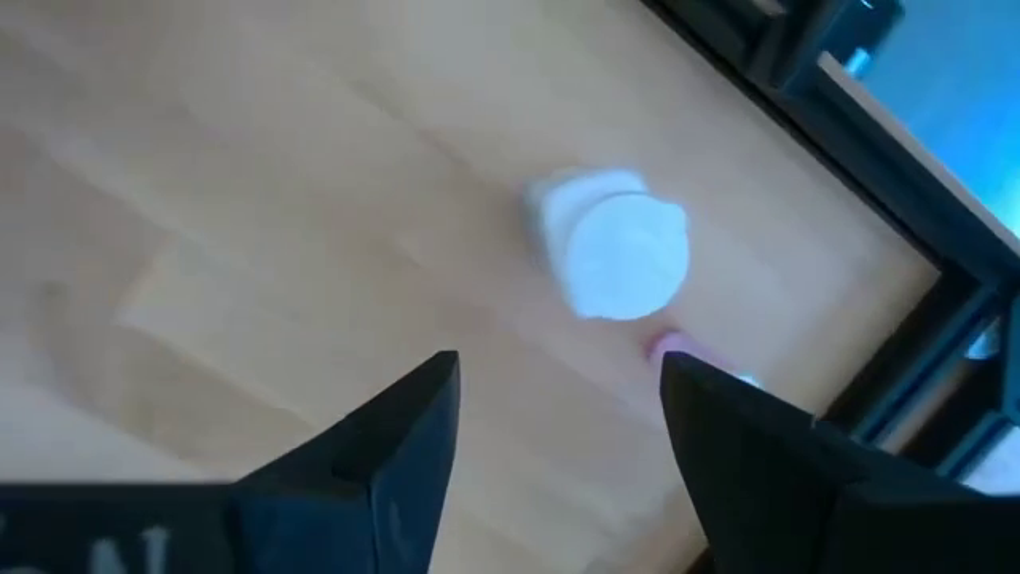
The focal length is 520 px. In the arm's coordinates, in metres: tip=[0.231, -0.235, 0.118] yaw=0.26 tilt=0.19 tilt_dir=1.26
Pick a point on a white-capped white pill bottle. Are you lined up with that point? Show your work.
White-capped white pill bottle: pixel (611, 254)
Spot straight below the gripper: (502, 267)
Offset right in the image ~ 0.026 m
Offset up in the image ~ 0.018 m
Image right, in the arm's axes = (cos(yaw), sin(yaw)) = (cos(0.26), sin(0.26)) = (0.966, 0.257)
Image up, in the arm's axes = (-sin(yaw), cos(yaw)) = (-0.257, 0.966)
Move = offset right * image right + offset up * image up = 0.026 * (0.966, 0.257) + 0.018 * (-0.257, 0.966) = (0.020, 0.024) m
Target = tip + move = (0.231, -0.235) + (0.020, 0.024) = (0.251, -0.211) m
Distance to move = sqrt(0.020**2 + 0.024**2) = 0.031 m
Lined up (within 0.02 m)? 0.031 >= 0.02, so no
